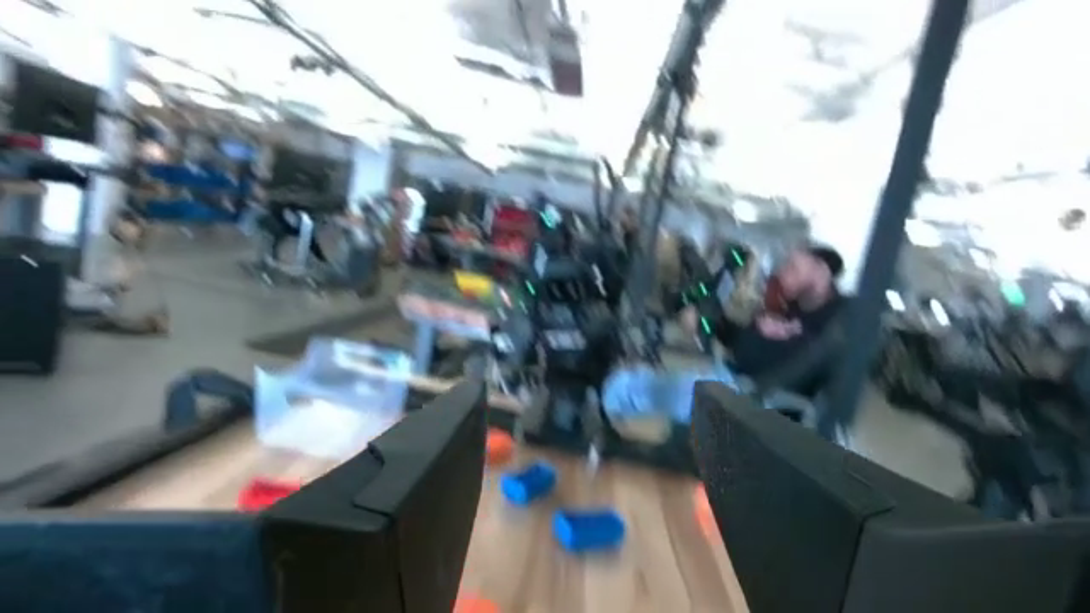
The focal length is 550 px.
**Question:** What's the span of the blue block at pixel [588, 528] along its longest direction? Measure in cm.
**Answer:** 6.9 cm

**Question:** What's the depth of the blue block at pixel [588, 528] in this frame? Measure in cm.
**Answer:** 52.3 cm

